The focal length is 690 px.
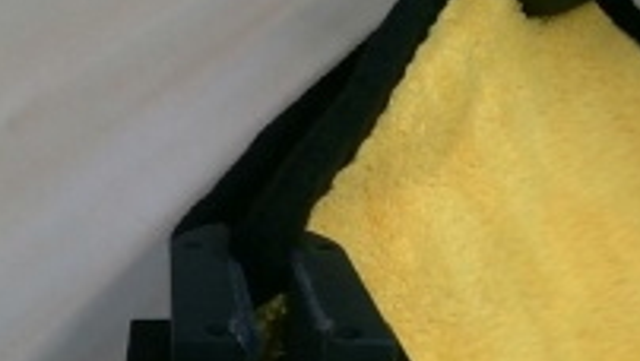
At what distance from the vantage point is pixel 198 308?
8.3cm

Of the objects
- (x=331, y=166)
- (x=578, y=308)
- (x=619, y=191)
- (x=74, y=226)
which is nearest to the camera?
(x=331, y=166)

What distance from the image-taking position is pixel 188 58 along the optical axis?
0.704 ft

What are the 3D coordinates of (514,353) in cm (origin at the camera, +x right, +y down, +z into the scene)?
(4.6, 4.2, 17.3)

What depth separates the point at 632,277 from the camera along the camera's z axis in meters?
0.20

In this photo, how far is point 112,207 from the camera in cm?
17.0

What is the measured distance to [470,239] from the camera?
186 millimetres

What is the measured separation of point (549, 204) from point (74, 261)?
0.13 m

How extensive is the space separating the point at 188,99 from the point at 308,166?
0.08 meters

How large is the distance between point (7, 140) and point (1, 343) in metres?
0.06

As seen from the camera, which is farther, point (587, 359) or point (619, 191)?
point (619, 191)

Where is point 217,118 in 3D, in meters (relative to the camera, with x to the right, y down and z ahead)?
(-0.030, -0.018, 0.201)

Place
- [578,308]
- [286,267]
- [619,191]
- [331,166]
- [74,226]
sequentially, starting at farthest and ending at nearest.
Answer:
1. [619,191]
2. [578,308]
3. [74,226]
4. [331,166]
5. [286,267]

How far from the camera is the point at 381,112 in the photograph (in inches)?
6.53

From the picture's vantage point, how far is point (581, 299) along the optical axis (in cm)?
19.0

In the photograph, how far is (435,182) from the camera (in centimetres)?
18.8

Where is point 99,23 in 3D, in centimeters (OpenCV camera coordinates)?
(-7.0, -5.0, 21.5)

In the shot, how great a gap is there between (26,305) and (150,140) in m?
0.06

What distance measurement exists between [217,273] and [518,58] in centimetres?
14.1

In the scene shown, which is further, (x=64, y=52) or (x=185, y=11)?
(x=185, y=11)

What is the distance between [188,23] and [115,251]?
9.4cm

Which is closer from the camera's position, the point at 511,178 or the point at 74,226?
the point at 74,226

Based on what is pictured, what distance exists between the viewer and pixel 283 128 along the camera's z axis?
19.6 cm
